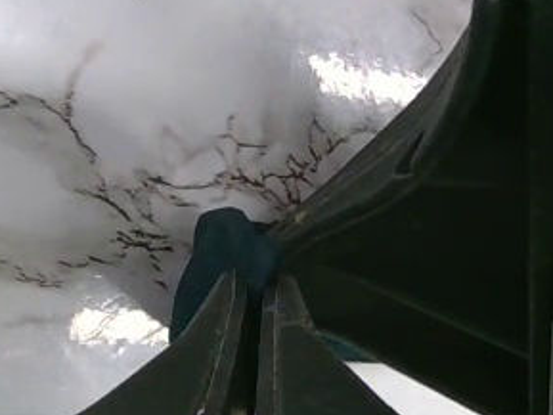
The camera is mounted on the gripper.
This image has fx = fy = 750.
### Judge whether the point at [161, 37] lies more than 20 inches away from the camera.
no

### What's the distance between the point at [242, 152] and the point at [136, 79]?
1.3 inches

### how much deeper in the frame is the point at [242, 152] than the point at [312, 205]
1.3 inches

